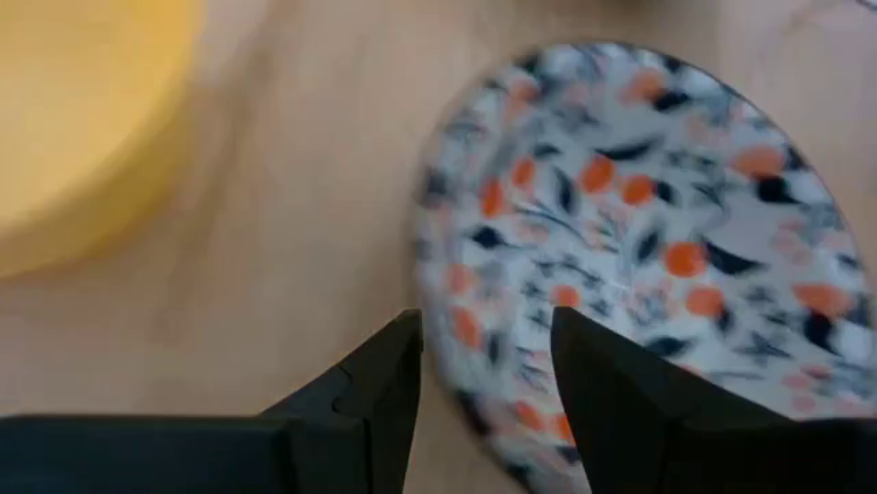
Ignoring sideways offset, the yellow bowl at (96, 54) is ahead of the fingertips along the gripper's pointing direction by 4.8 centimeters.
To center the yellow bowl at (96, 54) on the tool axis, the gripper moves 11.4 centimeters to the left and 6.4 centimeters up.
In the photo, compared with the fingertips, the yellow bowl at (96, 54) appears higher.
